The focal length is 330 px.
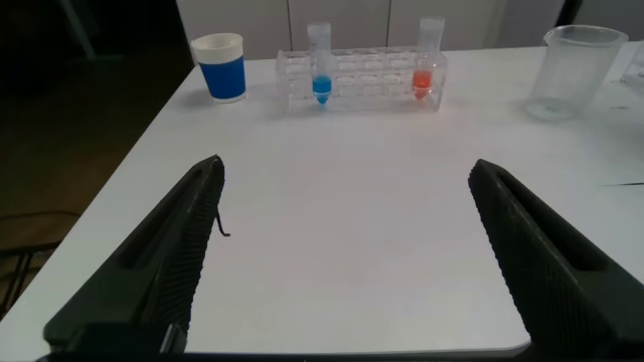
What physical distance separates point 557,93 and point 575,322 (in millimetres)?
473

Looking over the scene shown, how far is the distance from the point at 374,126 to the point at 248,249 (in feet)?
0.835

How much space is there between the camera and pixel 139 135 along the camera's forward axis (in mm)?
1977

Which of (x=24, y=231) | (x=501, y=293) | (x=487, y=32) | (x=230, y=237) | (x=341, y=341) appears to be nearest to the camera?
(x=341, y=341)

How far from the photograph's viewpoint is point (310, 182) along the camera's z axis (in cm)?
37.5

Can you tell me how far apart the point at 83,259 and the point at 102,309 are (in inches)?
12.21

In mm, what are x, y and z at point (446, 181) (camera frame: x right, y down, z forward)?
(147, 2, 365)

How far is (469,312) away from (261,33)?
4.219 feet

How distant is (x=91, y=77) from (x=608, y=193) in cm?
334.4

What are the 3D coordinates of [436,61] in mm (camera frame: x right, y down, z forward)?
(169, -166, 455)

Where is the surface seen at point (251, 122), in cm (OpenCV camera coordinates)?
(-9.6, -8.6, 48.5)

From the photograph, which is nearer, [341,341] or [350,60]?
[341,341]

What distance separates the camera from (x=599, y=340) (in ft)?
0.206

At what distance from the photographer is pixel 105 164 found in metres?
1.773

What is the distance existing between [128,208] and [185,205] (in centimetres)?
32.1

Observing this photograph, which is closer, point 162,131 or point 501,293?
point 501,293

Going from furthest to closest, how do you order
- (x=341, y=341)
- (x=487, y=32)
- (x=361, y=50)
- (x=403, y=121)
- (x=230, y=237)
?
(x=487, y=32), (x=361, y=50), (x=403, y=121), (x=230, y=237), (x=341, y=341)

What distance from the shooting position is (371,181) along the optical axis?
14.62 inches

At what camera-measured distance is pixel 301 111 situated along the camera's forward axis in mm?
500

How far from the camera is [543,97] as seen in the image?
0.447 metres

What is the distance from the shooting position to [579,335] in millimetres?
67

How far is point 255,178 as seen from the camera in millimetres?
387

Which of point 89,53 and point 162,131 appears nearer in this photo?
point 162,131
